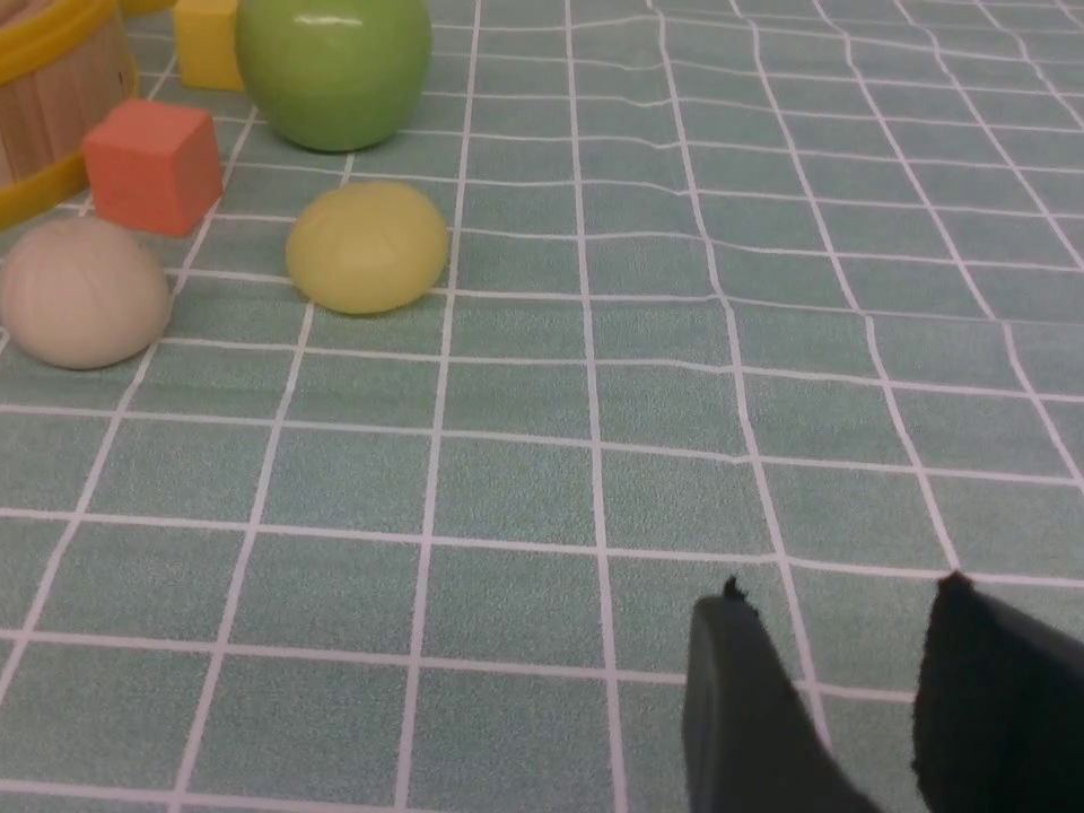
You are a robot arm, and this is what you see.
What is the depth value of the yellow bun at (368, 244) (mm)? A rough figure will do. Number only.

322

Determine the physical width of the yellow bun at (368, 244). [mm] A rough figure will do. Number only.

53

